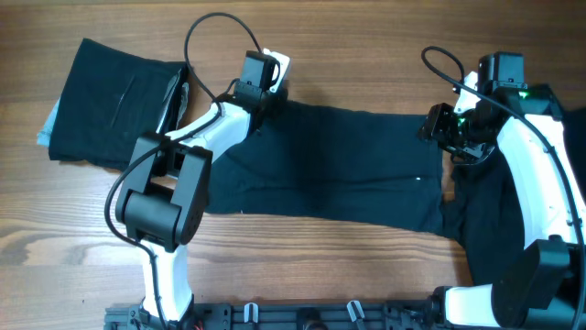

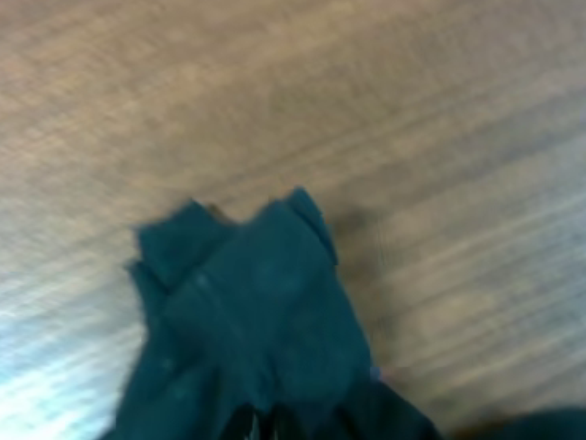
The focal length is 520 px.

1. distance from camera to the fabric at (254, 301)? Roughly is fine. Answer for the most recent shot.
about 12 centimeters
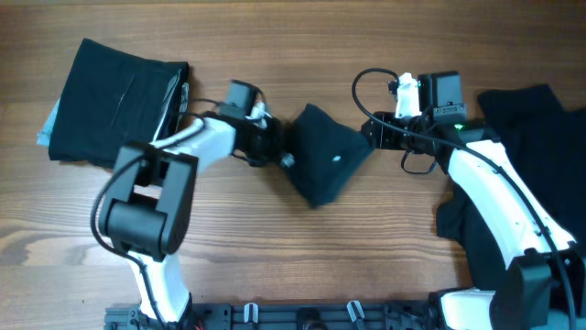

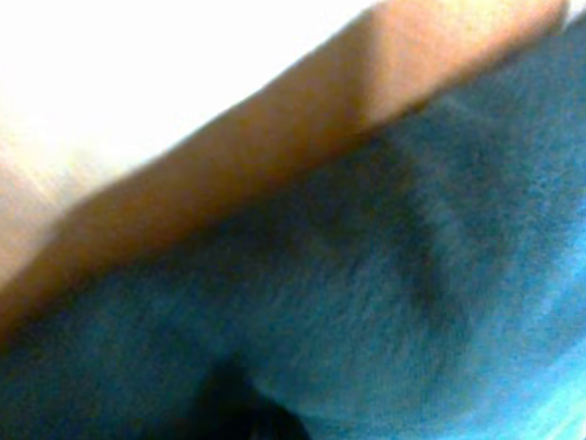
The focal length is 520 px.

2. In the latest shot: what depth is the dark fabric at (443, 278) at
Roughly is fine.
about 11 centimeters
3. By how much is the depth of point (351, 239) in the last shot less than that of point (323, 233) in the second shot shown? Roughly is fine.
3 centimeters
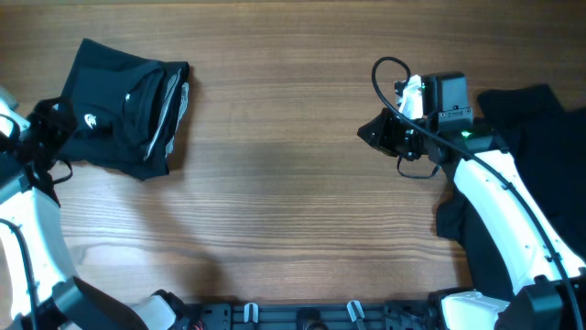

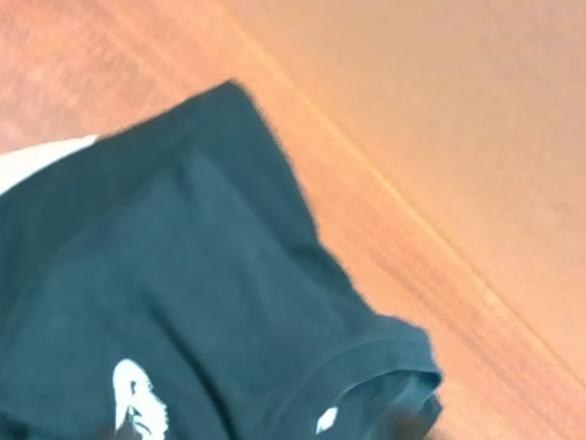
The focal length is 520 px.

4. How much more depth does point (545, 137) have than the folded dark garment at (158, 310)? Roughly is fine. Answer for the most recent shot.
about 22 centimeters
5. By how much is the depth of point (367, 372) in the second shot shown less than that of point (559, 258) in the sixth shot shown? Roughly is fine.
39 centimeters
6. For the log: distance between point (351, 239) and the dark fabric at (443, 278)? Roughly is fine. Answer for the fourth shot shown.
about 3 centimeters
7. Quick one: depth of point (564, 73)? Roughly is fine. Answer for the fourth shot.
about 13 centimeters
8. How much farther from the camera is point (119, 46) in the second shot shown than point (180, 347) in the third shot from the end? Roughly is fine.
7 centimeters
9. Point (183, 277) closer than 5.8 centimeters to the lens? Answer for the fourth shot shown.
no
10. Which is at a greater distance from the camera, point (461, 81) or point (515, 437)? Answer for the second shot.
point (461, 81)
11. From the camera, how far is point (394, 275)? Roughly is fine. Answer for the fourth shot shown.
about 11 centimeters
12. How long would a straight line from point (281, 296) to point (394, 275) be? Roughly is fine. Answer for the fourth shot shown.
about 3 centimeters
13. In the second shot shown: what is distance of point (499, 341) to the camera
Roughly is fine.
about 12 centimeters
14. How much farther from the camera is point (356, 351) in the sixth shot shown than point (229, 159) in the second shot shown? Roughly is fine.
13 centimeters
